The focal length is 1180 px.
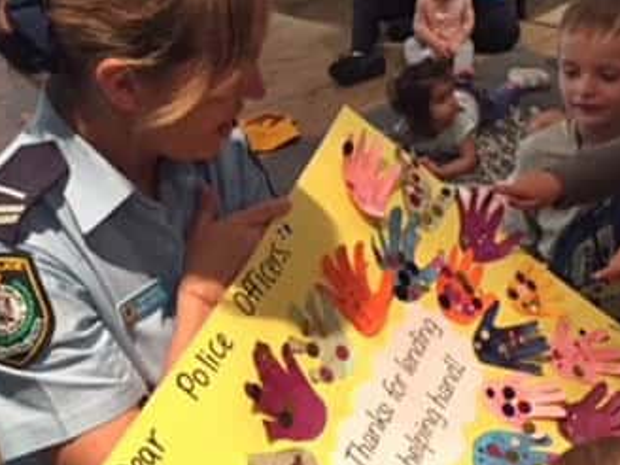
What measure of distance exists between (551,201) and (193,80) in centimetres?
71

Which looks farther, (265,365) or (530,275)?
(530,275)

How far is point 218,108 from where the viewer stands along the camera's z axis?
119cm

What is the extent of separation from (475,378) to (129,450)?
48 cm

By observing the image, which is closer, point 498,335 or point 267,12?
point 267,12

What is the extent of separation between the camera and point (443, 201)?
149 cm

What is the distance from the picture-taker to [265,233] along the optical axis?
4.16 ft

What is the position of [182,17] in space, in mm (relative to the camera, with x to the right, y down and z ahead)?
(-116, -198, 1129)

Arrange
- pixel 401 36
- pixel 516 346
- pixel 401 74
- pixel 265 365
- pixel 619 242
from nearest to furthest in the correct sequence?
pixel 265 365 → pixel 516 346 → pixel 619 242 → pixel 401 74 → pixel 401 36

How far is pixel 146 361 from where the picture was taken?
123 centimetres

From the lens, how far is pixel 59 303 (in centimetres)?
115

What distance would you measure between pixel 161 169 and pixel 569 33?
0.87 metres

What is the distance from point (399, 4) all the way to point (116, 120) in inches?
126

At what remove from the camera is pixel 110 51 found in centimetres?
114

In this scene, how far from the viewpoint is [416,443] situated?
126cm

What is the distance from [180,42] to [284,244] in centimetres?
25

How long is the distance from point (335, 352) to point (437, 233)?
262 millimetres

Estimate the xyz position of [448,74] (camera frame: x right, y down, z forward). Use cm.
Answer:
(40, -45, 336)

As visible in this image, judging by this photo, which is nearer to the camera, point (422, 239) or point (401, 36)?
point (422, 239)

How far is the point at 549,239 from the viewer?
183cm

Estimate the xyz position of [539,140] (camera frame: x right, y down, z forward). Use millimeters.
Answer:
(380, -153, 1940)

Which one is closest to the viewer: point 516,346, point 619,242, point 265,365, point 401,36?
point 265,365

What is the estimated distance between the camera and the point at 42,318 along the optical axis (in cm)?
113
